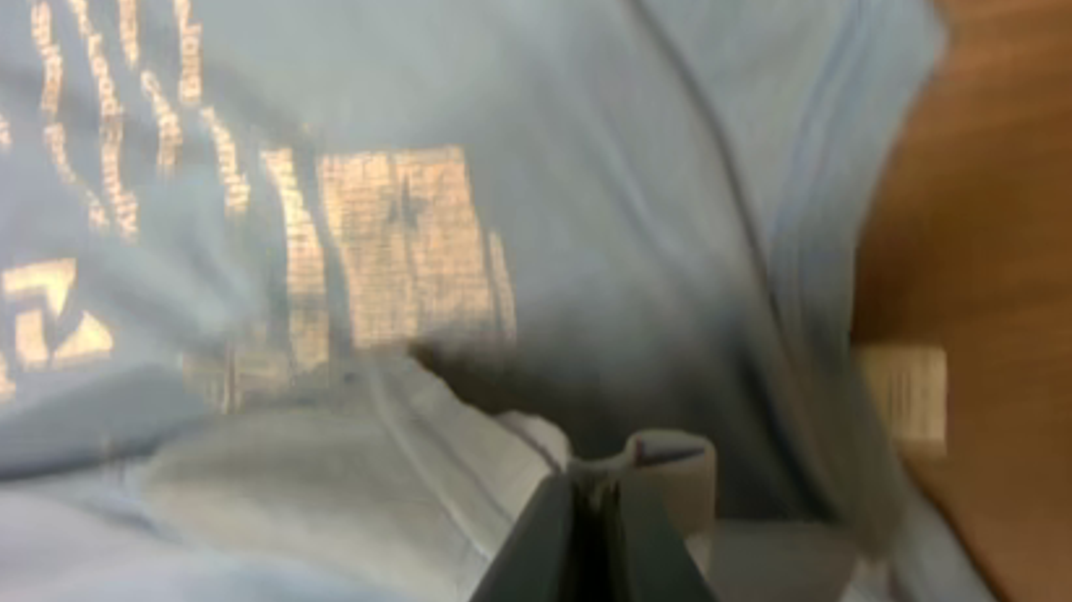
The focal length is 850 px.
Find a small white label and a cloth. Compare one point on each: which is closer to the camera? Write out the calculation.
Small white label: pixel (903, 371), depth ≈ 22.9 cm
Cloth: pixel (314, 56), depth ≈ 26.7 cm
Comparison: 22.9 < 26.7
Closer: small white label
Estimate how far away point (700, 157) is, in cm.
23.7
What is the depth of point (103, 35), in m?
0.287
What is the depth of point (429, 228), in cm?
26.3
